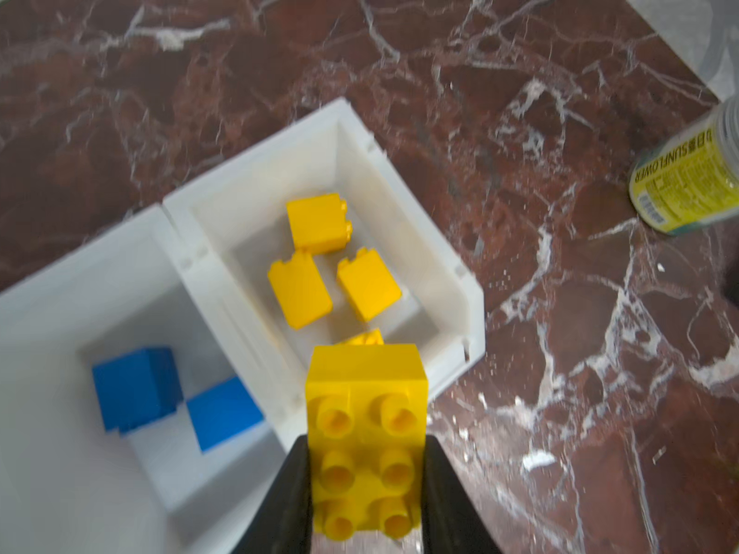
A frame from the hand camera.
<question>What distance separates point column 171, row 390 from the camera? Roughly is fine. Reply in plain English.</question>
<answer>It's 21 cm away.</answer>
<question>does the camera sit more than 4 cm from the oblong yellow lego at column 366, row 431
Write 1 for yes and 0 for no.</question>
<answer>1</answer>
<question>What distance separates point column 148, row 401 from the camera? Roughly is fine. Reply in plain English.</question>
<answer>It's about 19 cm away.</answer>
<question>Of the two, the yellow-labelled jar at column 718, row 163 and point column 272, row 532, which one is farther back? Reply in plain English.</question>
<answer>It would be the yellow-labelled jar at column 718, row 163.</answer>
